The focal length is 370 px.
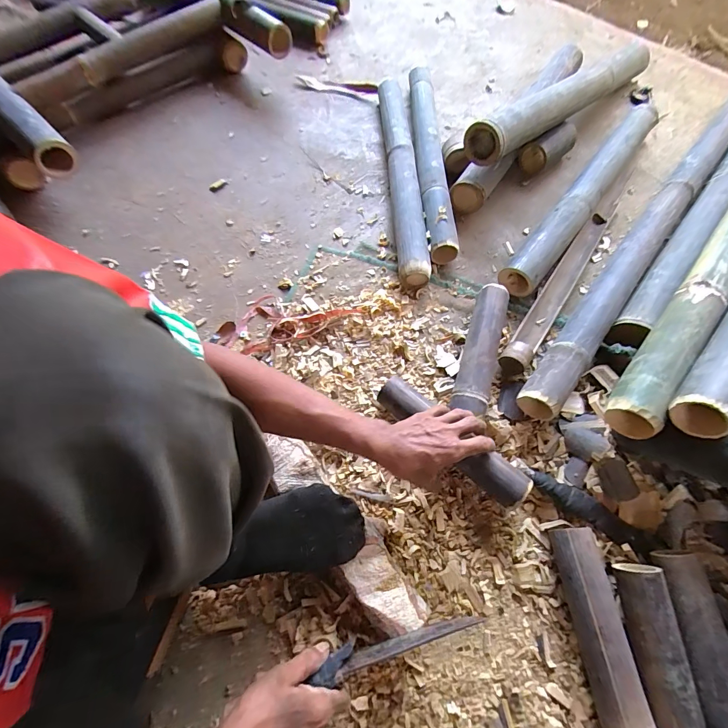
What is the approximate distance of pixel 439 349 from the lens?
0.688 meters

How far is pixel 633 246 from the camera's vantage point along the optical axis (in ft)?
2.324

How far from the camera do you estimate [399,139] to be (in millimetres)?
854

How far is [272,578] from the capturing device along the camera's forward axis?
0.526 meters

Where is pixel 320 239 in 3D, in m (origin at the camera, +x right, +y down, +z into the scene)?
(-0.095, -0.274, 0.810)

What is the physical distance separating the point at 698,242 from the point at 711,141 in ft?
1.184

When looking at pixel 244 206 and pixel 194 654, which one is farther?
pixel 244 206

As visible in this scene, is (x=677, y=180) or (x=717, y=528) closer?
(x=717, y=528)

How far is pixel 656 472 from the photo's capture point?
0.578 m

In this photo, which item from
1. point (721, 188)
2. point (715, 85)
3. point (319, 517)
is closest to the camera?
point (319, 517)

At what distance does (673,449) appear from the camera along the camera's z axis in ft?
1.683

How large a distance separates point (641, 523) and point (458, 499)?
0.868 ft

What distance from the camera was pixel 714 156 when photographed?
2.711 ft

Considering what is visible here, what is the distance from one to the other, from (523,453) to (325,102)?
1021 millimetres

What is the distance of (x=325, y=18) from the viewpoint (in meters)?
1.105

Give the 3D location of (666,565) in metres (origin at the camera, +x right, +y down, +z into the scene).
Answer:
(0.400, 0.266, 0.487)

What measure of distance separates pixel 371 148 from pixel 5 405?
1.008 meters

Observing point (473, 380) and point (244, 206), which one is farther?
point (244, 206)

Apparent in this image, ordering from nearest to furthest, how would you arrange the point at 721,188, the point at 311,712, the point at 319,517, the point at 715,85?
the point at 311,712
the point at 319,517
the point at 721,188
the point at 715,85

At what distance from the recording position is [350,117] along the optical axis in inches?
38.89

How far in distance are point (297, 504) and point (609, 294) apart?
2.068 ft

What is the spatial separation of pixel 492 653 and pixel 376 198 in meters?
0.878

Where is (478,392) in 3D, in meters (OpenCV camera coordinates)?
(0.183, 0.046, 0.589)
